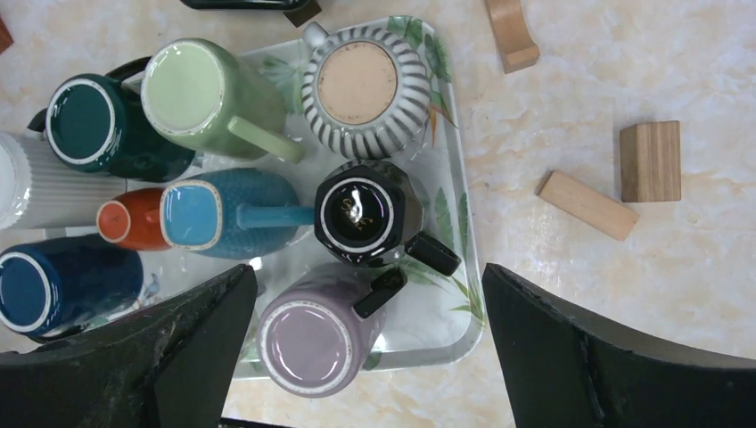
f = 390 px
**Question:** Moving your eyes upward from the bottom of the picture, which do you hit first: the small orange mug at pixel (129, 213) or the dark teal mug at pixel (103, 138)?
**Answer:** the small orange mug

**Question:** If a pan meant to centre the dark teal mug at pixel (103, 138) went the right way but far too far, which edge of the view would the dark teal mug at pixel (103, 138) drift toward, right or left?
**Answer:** right

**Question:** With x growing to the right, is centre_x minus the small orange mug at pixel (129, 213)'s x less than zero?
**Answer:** no

